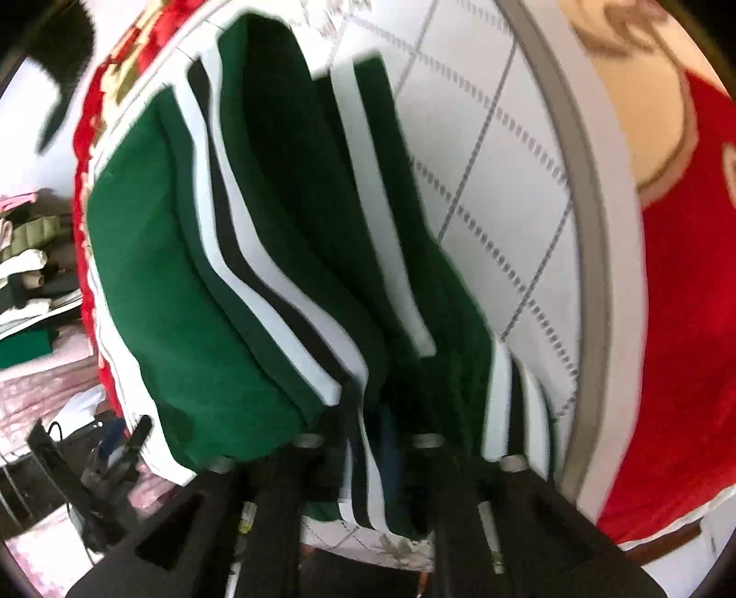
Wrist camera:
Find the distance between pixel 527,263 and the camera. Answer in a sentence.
The distance from the camera to pixel 527,263 is 0.121 metres.
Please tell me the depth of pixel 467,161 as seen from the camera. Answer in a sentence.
Looking through the camera, pixel 467,161 is about 0.120 metres away.
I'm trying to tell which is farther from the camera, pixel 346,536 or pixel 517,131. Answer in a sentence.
Between pixel 346,536 and pixel 517,131, the object deeper in the scene is pixel 346,536.
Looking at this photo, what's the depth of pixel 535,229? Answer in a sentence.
Looking through the camera, pixel 535,229 is about 0.115 metres away.
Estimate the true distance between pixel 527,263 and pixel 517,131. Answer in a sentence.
Going straight from pixel 527,263 to pixel 517,131 covers 0.069 metres.
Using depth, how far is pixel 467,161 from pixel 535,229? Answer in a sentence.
The vector from pixel 467,161 to pixel 535,229 has a length of 0.048 metres.
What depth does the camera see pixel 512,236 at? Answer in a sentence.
The distance from the camera to pixel 512,236 comes out to 0.121 metres.
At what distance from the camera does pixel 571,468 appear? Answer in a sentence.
Looking through the camera, pixel 571,468 is about 0.125 metres away.
